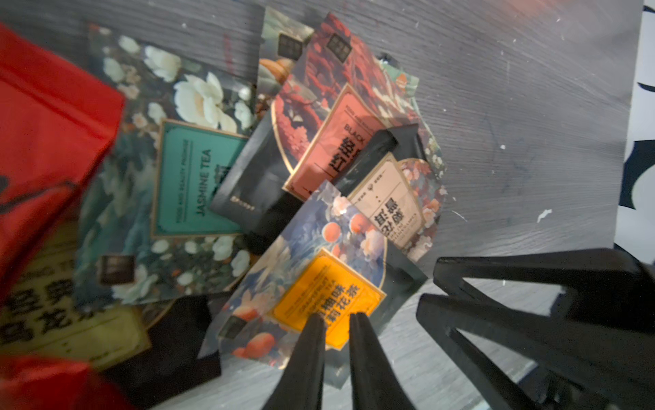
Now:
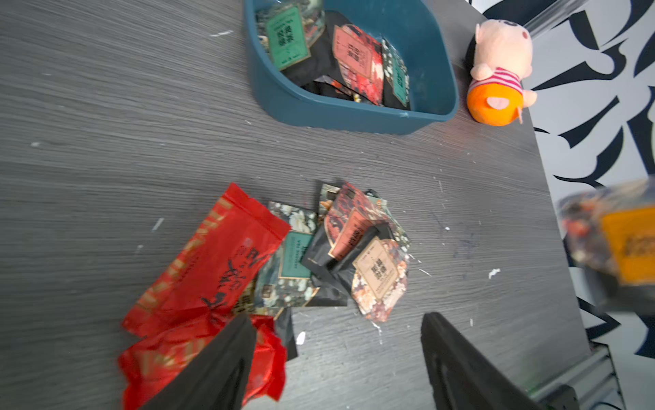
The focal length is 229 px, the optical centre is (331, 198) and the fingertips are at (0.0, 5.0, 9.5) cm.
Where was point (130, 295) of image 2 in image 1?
out of view
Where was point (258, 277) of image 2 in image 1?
[80, 240]
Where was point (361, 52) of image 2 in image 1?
out of view
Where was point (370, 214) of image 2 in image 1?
[383, 106]
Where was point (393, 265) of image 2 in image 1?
[416, 209]
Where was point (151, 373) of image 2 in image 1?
out of view
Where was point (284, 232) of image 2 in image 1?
[109, 116]
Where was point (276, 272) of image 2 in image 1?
[140, 227]
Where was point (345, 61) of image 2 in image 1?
out of view
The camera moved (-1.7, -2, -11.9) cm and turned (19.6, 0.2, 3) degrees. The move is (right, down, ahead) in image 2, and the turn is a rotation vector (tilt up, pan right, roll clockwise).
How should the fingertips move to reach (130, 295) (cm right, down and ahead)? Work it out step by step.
Same point in image 1: out of view, so can't triangulate
Estimated depth ≈ 14.7 cm
Right of the camera ≈ -12.9 cm
Down from the camera ≈ 5.8 cm
From the fingertips = (right, down, depth) − fingertips = (-12.9, 5.8, 14.7) − (0.0, 5.0, 9.5) = (-12.9, 0.8, 5.2) cm
Would the fingertips close on that exact spot? no
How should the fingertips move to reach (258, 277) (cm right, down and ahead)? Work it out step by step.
Same point in image 1: (80, 240)
Lens distortion: small
Without the rotation = (80, 240) rotated by (-19.6, -0.2, -3) degrees = (46, 347)
Parallax in x = 46 − 258 = -212 px
Pixels from centre = 46 − 331 = -285 px
Depth = (focal length × move right − pixels from centre × move ahead) / parallax = (229 × (-1.7) − (-285) × (-11.9)) / (-212) = (-389.3 − 3391.5) / (-212) = -3780.8 / (-212) = 17.8 cm
Right of the camera ≈ -5.7 cm
Down from the camera ≈ 5.7 cm
From the fingertips = (right, down, depth) − fingertips = (-5.7, 5.7, 17.8) − (0.0, 5.0, 9.5) = (-5.7, 0.7, 8.3) cm
Would the fingertips close on that exact spot? no
